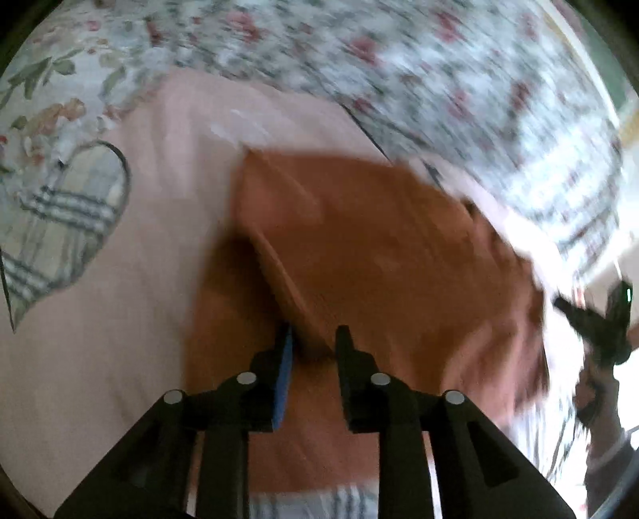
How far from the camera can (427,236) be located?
25.1 cm

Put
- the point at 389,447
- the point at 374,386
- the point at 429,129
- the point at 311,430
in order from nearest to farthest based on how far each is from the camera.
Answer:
the point at 389,447 → the point at 374,386 → the point at 311,430 → the point at 429,129

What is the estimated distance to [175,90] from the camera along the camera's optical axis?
197 millimetres

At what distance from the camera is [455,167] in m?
0.314

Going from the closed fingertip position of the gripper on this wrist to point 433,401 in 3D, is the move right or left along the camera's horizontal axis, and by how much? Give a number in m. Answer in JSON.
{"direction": "right", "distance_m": 0.041}

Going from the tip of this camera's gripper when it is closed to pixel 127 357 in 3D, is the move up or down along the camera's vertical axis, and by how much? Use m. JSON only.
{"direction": "down", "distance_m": 0.029}

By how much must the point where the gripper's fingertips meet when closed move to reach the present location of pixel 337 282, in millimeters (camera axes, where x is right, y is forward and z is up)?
(17, 62, 25)

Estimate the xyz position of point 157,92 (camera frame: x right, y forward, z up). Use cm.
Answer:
(-18.6, 18.7, 20.9)

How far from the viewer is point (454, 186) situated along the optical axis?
0.313 metres

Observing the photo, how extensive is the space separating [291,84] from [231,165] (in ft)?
0.513

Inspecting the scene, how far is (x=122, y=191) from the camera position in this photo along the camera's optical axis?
163 millimetres

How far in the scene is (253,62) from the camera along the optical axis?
22.0 centimetres

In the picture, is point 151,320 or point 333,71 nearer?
point 151,320

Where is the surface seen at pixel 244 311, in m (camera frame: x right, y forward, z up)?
(-0.050, 0.164, -0.029)

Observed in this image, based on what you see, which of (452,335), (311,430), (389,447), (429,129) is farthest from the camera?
(429,129)

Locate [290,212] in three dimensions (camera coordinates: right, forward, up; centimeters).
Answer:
(-2.1, 20.4, 4.8)

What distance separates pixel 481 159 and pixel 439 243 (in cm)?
17.6

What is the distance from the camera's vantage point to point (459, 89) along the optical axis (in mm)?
209

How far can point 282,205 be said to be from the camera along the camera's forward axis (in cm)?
20.3

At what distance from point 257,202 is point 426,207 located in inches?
7.62

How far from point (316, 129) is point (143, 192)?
7.75 inches

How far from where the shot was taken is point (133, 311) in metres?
0.145

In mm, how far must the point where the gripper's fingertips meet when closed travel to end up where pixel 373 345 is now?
70

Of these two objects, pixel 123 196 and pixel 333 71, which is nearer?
pixel 123 196

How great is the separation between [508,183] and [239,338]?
0.474 m

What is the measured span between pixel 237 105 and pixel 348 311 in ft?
0.821

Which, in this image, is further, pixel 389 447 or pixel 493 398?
pixel 493 398
